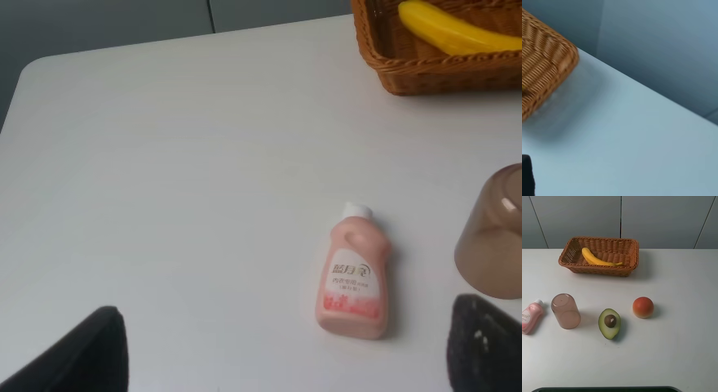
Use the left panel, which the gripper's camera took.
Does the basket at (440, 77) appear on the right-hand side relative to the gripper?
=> Yes
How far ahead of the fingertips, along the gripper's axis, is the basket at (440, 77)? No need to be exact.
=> 16 inches
